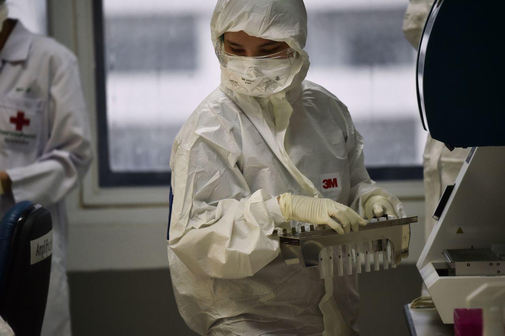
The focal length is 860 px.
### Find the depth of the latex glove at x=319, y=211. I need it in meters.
1.555 meters

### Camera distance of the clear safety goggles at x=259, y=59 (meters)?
1.704 meters

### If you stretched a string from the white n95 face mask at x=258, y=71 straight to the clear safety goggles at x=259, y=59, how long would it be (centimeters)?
3.1 centimeters

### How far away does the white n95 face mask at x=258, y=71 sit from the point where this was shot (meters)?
1.689 meters

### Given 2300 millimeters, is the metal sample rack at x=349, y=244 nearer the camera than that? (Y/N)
Y

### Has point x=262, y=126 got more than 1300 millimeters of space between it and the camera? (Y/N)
Y

